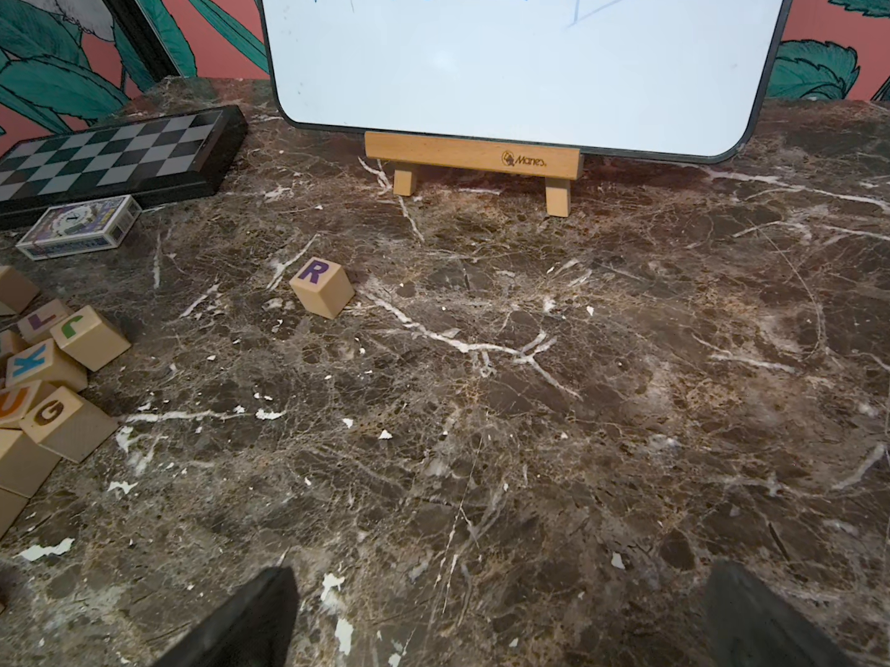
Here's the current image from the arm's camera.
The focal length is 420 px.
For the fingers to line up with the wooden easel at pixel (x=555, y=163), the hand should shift 4.6 centimeters to the right.
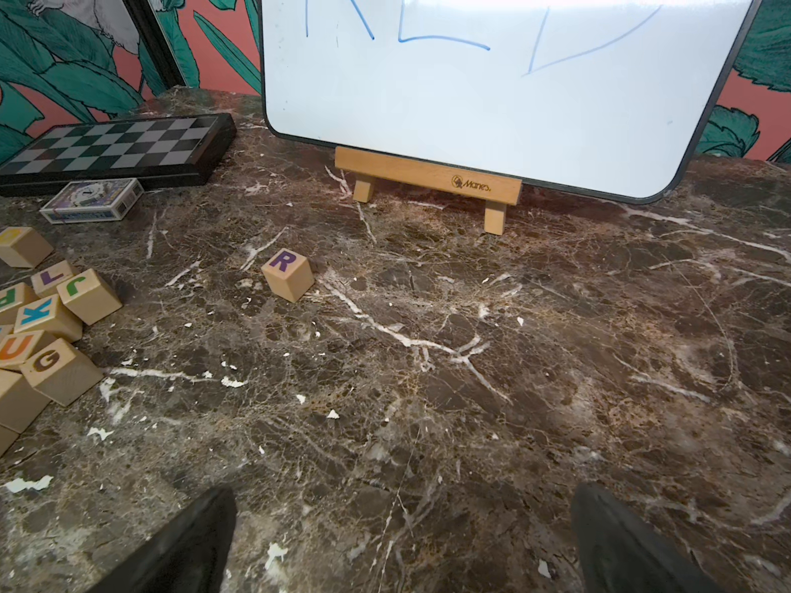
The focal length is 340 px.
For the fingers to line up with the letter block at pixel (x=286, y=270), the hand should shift 9.8 centimeters to the left.
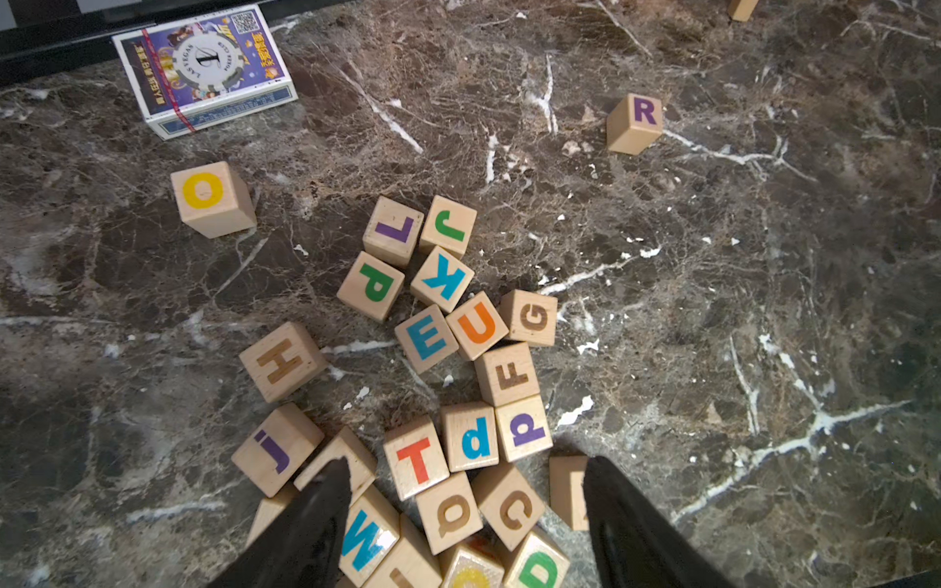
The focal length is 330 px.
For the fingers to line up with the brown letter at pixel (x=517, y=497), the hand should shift 3.1 centimeters to the right.
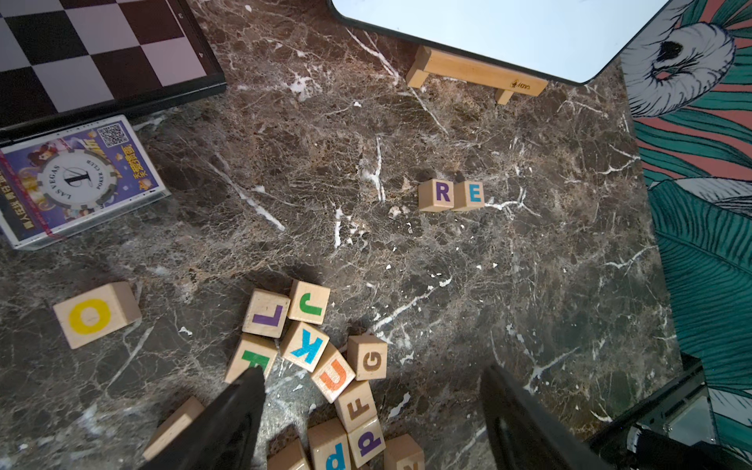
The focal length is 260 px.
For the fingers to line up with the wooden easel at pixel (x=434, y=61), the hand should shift 7.0 centimeters to the right.
